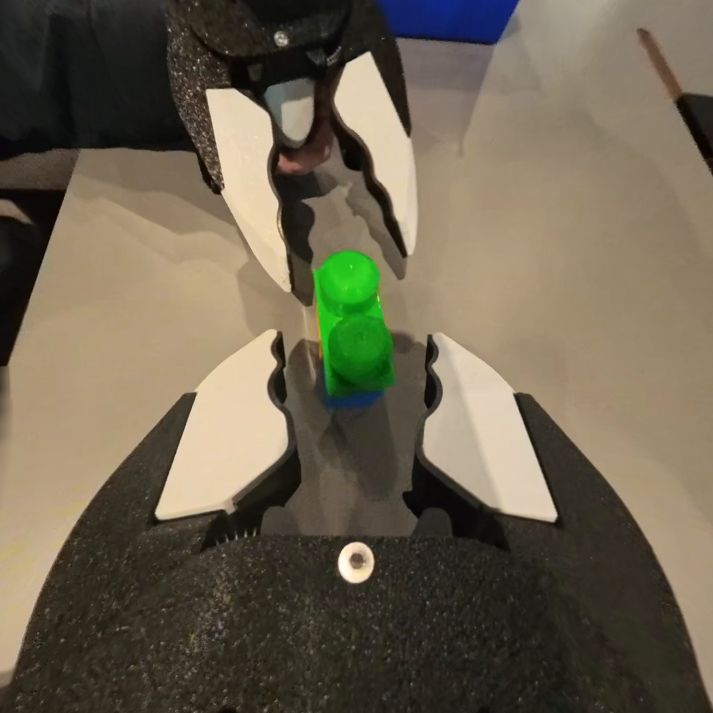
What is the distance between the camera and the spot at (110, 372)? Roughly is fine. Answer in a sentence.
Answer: Along the camera's viewing axis, the spot at (110, 372) is 18 cm out.
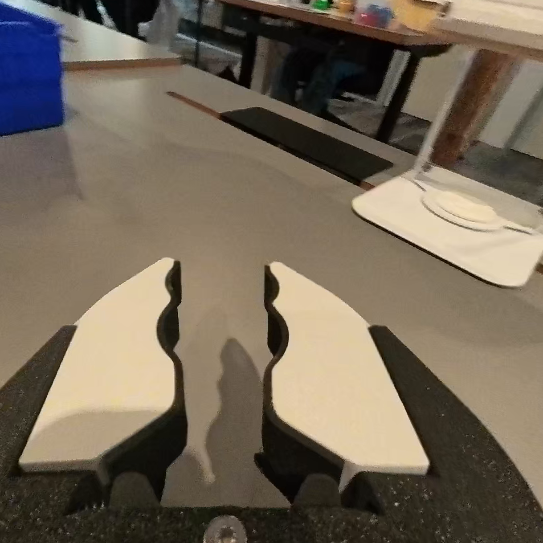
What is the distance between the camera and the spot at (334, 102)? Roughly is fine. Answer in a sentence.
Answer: Along the camera's viewing axis, the spot at (334, 102) is 371 cm out.
